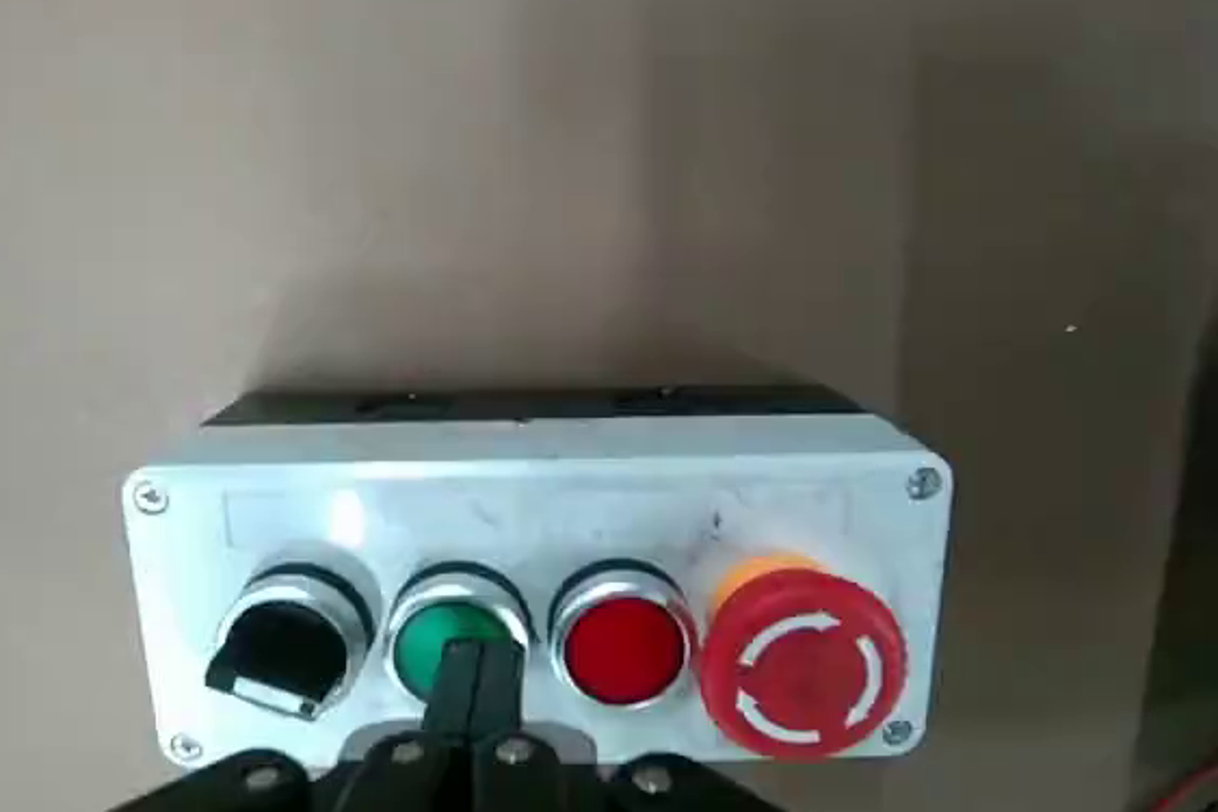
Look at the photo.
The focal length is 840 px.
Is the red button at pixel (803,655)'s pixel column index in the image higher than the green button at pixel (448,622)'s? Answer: Yes
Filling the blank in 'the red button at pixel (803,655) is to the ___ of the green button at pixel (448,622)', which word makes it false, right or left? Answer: Left
